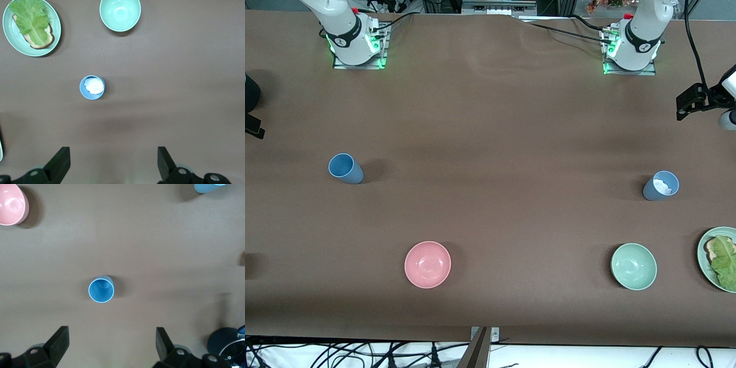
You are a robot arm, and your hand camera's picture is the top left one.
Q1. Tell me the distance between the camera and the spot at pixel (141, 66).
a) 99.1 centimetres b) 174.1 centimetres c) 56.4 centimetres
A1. c

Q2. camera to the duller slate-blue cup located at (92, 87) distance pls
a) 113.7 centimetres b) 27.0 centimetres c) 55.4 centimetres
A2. c

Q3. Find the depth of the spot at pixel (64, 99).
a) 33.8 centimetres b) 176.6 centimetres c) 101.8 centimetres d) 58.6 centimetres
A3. d

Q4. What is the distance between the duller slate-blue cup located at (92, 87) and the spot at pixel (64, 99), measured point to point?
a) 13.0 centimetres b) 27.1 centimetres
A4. a

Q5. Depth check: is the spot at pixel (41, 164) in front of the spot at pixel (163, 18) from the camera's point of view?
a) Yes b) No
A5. b

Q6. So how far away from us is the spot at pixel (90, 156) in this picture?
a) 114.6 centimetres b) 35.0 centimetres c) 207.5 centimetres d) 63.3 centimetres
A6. d

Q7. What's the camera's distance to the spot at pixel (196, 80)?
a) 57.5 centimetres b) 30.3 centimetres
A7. a

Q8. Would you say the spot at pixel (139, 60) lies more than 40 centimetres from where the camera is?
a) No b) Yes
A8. b

